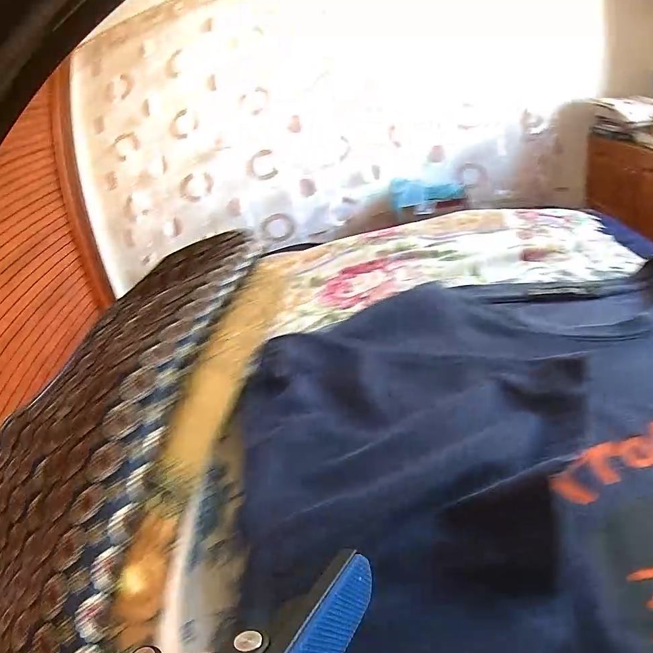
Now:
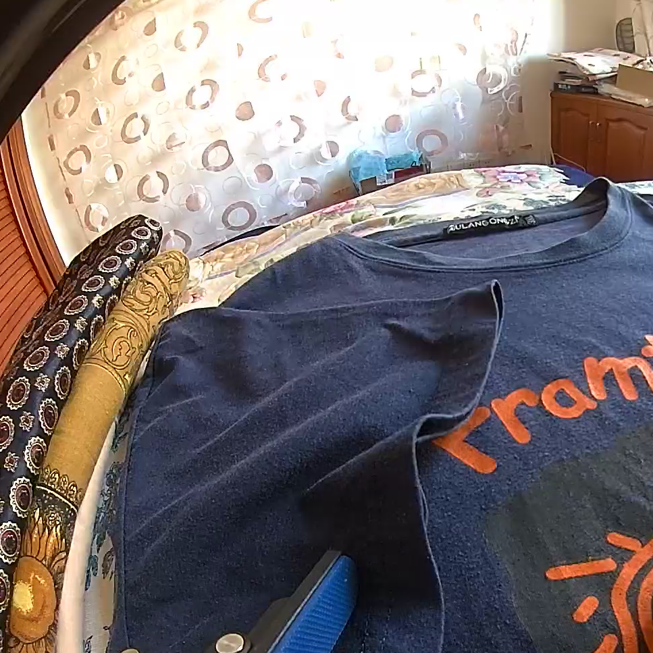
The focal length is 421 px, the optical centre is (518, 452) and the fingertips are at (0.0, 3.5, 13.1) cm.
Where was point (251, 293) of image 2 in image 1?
[356, 326]
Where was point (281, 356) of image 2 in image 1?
[398, 389]
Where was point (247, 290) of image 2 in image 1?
[353, 322]
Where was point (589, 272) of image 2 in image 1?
[650, 346]
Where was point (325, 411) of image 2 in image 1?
[456, 444]
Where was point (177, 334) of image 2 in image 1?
[287, 353]
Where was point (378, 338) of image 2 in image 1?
[488, 388]
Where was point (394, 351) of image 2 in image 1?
[504, 400]
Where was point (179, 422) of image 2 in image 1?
[302, 434]
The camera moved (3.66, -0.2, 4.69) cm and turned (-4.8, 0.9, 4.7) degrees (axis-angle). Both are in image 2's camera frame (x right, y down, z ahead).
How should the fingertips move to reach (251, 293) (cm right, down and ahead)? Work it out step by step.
Same point in image 1: (356, 326)
Lens distortion: too large to triangulate
Estimated depth ≈ 19.0 cm
Right of the camera ≈ -15.1 cm
Down from the camera ≈ -9.0 cm
Offset = (right, down, depth) - fingertips = (-15.1, -9.0, 19.0) - (0.0, 3.5, 13.1) = (-15.1, -12.5, 5.9) cm
Would closing now pinch that exact spot? no
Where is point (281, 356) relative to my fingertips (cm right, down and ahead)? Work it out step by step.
Same point in image 1: (398, 389)
Lens distortion: too large to triangulate
Estimated depth ≈ 16.3 cm
Right of the camera ≈ -10.6 cm
Down from the camera ≈ -4.3 cm
Offset = (right, down, depth) - fingertips = (-10.6, -4.3, 16.3) - (0.0, 3.5, 13.1) = (-10.6, -7.8, 3.2) cm
Would closing now pinch that exact spot? no
